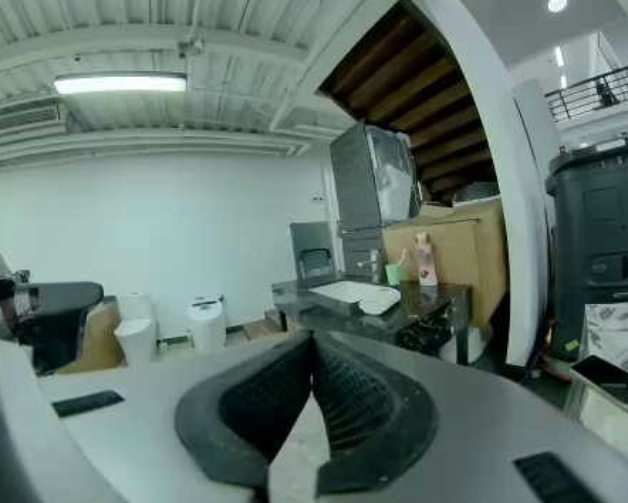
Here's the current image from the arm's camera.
Q1. Is distance camera to the point at column 155, row 313 smaller than 90cm?
A1. No.

Q2. Which one is deeper in the image, the point at column 176, row 112 or the point at column 182, row 41? Answer in a sentence.
A2. The point at column 176, row 112 is more distant.

Q3. checking depth order, the point at column 409, row 277 or the point at column 255, row 253 nearer the camera? Tell me briefly.
A3. the point at column 409, row 277

